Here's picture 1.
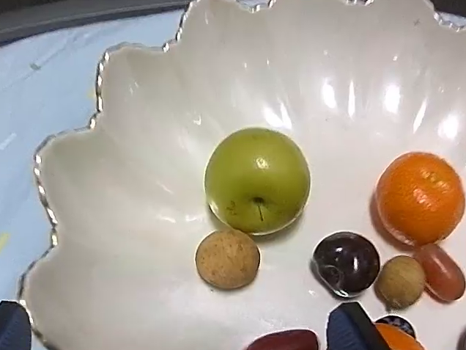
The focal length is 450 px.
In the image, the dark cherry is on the right.
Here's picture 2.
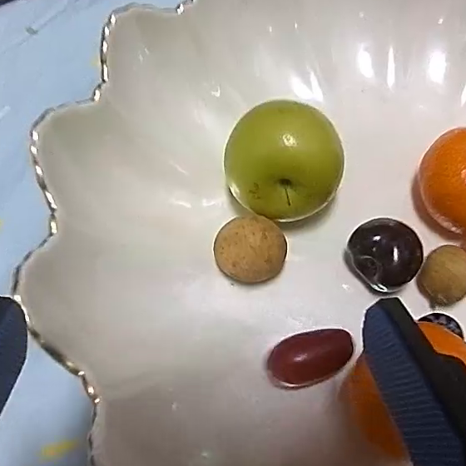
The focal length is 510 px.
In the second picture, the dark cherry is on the right.
